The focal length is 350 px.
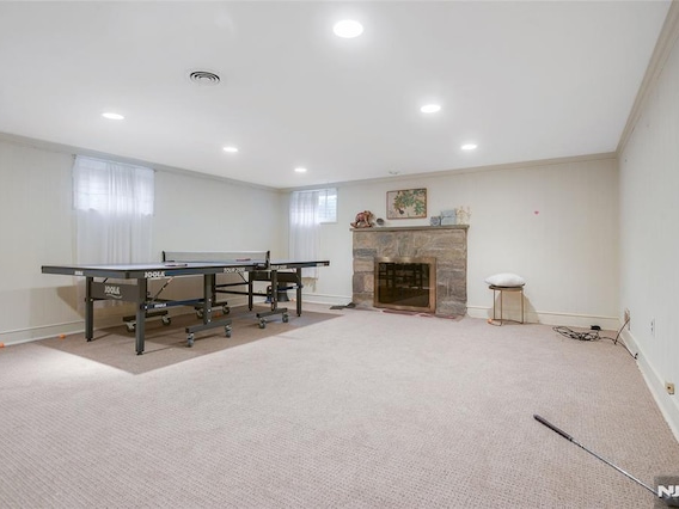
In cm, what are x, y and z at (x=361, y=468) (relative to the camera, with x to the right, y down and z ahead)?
(10, 96, 157)

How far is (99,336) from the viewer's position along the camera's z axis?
13.6 ft

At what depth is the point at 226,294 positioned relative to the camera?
6160mm

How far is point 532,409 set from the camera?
2.15 metres

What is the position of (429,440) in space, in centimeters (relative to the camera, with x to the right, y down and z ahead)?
(47, 96, 180)

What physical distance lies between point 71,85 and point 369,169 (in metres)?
3.68

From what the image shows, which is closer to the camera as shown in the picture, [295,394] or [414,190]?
[295,394]

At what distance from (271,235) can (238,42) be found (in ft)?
17.2

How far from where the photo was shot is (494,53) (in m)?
2.14

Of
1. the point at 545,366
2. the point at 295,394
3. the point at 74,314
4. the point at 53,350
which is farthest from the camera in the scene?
the point at 74,314

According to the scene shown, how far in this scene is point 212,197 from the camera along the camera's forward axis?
6.01m

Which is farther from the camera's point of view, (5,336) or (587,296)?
(587,296)

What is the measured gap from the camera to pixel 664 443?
67.8 inches

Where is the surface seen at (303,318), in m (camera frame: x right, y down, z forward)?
(-0.53, 0.94, 5.15)

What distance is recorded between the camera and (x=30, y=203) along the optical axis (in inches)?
156

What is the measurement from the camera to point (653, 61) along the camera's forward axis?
2178mm

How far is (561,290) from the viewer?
4.66 m

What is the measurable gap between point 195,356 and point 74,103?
93.9 inches

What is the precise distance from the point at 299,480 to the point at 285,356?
182 centimetres

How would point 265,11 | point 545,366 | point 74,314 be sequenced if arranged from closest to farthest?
point 265,11, point 545,366, point 74,314

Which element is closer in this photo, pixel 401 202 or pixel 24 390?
pixel 24 390

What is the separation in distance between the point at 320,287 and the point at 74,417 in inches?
192

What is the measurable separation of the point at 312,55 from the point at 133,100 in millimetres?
1660
